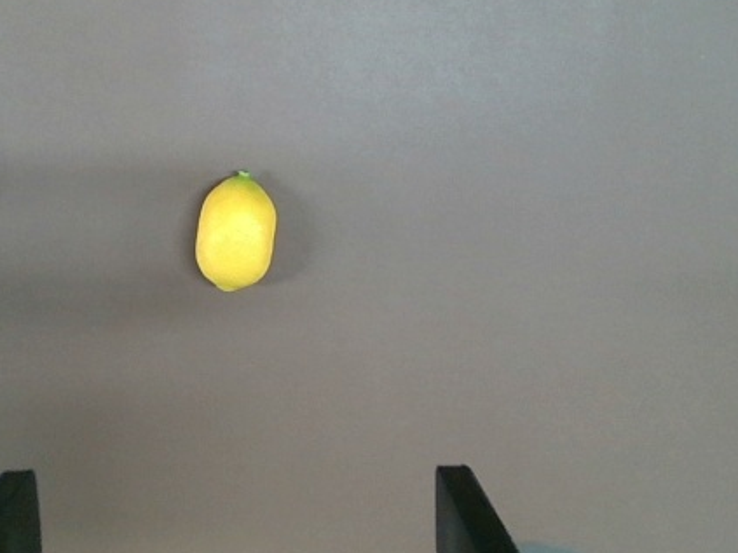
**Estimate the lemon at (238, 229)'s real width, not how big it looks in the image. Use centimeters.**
6.0

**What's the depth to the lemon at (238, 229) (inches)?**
19.3

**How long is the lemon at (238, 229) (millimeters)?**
88

